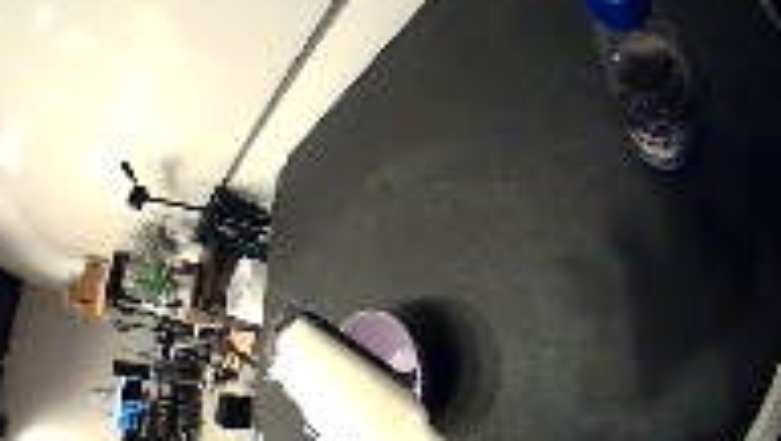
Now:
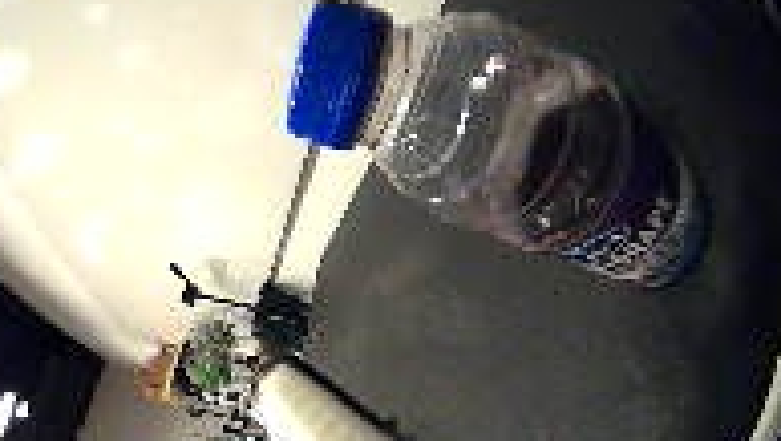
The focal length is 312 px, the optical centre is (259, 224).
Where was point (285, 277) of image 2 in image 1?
[241, 179]
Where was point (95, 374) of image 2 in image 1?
[14, 295]
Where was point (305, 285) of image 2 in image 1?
[264, 187]
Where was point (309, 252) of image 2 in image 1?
[273, 154]
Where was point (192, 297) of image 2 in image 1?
[140, 200]
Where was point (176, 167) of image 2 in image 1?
[147, 50]
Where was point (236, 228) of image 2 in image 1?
[201, 124]
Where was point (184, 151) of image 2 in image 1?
[162, 31]
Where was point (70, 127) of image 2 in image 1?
out of view
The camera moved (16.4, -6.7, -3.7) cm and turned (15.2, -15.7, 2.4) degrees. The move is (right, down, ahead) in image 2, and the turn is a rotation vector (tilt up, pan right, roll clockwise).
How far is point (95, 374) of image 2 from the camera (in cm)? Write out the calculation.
Same point in image 1: (14, 295)
Lens distortion: too large to triangulate
Depth by eye ≈ 584.7 cm
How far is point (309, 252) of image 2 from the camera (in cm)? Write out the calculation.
Same point in image 1: (273, 154)
Lens distortion: small
Without the rotation = (273, 154) rotated by (-15.2, 15.7, -2.4) degrees = (360, 235)
Shift in x = 360 - 309 = 51 px
Pixels from centre = 360 - 259 = 101 px
Depth = (focal length · move right - pixels from centre · move ahead) / shift = (312 · 16.4 - 101 · (-3.7)) / 51 = (5116.8 - (-373.7)) / 51 = 5490.5 / 51 = 107.7 cm
